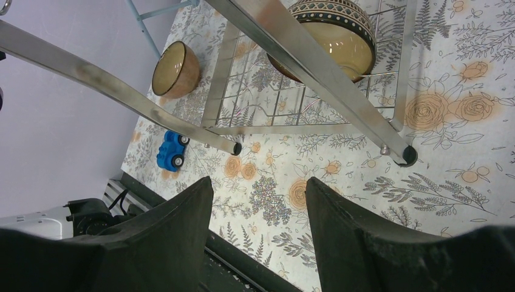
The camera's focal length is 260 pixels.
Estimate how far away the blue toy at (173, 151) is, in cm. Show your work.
Actual size ≈ 5.2 cm
Edge pixels: (159, 147), (183, 155)
Size in pixels = √((183 − 159)² + (155 − 147)²) = 25 px
Depth = focal length × actual size ÷ size in pixels = 260 × 5.2 ÷ 25 = 54.1 cm
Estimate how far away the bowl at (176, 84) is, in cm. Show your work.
Actual size ≈ 11.5 cm
Edge pixels: (169, 98), (186, 45)
Size in pixels = √((186 − 169)² + (98 − 45)²) = 56 px
Depth = focal length × actual size ÷ size in pixels = 260 × 11.5 ÷ 56 = 53.4 cm
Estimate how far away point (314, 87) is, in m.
0.15
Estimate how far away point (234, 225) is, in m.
0.41
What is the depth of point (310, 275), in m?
0.31
